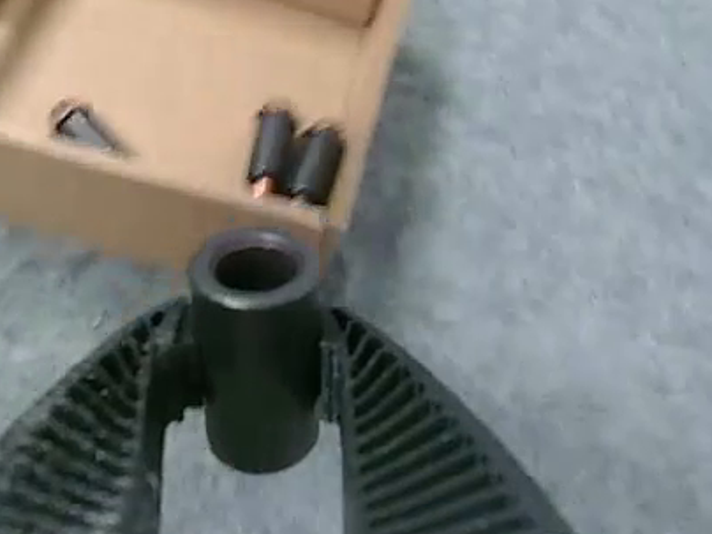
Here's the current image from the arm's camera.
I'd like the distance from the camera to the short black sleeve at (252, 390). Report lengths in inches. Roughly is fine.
5in

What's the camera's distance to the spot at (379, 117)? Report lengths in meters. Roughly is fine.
0.39m

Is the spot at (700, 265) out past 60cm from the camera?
no

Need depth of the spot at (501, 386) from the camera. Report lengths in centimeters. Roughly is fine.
33cm

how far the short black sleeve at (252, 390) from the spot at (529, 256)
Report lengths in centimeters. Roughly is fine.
26cm

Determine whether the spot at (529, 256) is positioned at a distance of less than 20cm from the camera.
no

